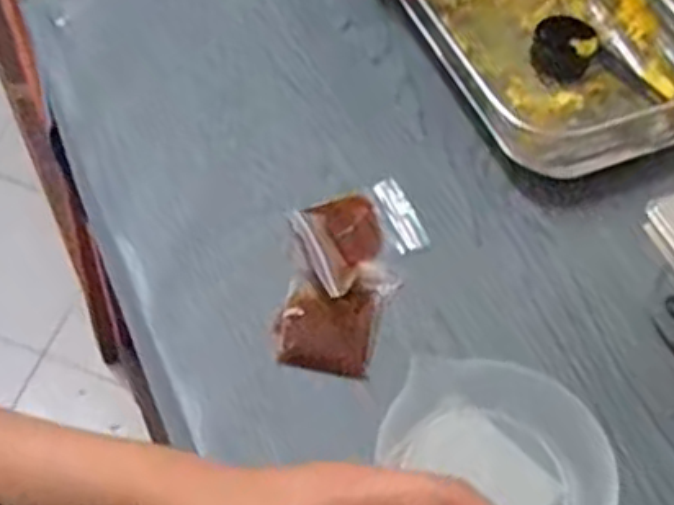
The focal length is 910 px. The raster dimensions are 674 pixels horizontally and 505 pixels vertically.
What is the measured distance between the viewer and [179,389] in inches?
26.18

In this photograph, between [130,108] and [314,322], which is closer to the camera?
[314,322]

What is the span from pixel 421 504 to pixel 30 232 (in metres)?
1.454

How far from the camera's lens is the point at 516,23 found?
34.68 inches

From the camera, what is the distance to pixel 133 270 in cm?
72.2

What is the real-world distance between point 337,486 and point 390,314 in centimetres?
37.4

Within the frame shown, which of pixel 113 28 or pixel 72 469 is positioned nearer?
pixel 72 469

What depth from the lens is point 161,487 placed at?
35.5cm

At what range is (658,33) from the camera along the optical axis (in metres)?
0.844

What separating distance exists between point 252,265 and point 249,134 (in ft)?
0.439

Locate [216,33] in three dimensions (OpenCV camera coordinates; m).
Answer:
(-0.112, -0.199, 0.851)

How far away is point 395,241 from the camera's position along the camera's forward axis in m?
0.746

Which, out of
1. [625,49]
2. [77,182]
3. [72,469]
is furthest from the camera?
[625,49]

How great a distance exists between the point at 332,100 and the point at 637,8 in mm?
288

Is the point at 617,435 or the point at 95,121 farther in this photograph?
the point at 95,121

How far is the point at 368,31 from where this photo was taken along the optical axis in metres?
0.876

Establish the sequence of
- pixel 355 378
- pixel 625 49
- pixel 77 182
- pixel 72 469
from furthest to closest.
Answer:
pixel 625 49 → pixel 77 182 → pixel 355 378 → pixel 72 469

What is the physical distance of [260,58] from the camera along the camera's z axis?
2.757ft

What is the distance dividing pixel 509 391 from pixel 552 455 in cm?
5.1

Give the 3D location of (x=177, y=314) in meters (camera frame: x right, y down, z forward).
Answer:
(-0.124, 0.049, 0.695)

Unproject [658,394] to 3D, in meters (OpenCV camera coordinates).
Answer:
(0.245, 0.110, 0.701)

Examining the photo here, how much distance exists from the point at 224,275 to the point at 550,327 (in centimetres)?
25.9

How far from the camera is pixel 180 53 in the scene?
82.7 centimetres
